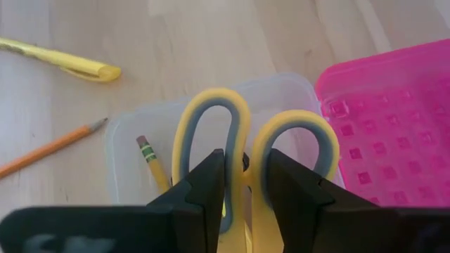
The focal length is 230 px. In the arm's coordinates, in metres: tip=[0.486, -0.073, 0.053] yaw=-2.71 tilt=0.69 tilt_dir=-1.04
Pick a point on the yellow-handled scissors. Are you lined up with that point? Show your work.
Yellow-handled scissors: at (239, 126)
Spot straight below the gripper: (246, 164)
Gap right in the picture: about -0.004 m
Gap up in the picture: about 0.016 m
Picture right, in the arm's axes = (cos(yaw), sin(yaw)) = (cos(-2.71), sin(-2.71)) = (-0.908, -0.418)
Picture up, in the arm's axes = (-sin(yaw), cos(yaw)) = (0.418, -0.908)
Move = gap right * picture right + gap up * picture up = -0.004 * (-0.908, -0.418) + 0.016 * (0.418, -0.908) = (0.010, -0.013) m
Target = tip + move = (0.486, -0.073) + (0.010, -0.013) = (0.496, -0.086) m
Length of the move = sqrt(0.010^2 + (-0.013)^2) = 0.016 m
Lined up (within 0.02 m)? 0.016 < 0.02, so yes
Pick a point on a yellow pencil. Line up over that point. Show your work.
Yellow pencil: at (153, 163)
Spot straight below the gripper: (246, 164)
Gap right in the picture: about -0.066 m
Gap up in the picture: about 0.010 m
Picture right, in the arm's axes = (cos(yaw), sin(yaw)) = (cos(-2.71), sin(-2.71)) = (-0.908, -0.418)
Picture up, in the arm's axes = (-sin(yaw), cos(yaw)) = (0.418, -0.908)
Move = gap right * picture right + gap up * picture up = -0.066 * (-0.908, -0.418) + 0.010 * (0.418, -0.908) = (0.064, 0.019) m
Target = tip + move = (0.486, -0.073) + (0.064, 0.019) = (0.550, -0.054) m
Length of the move = sqrt(0.064^2 + 0.019^2) = 0.067 m
Lined up to begin with (within 0.02 m)? 0.067 >= 0.02, so no
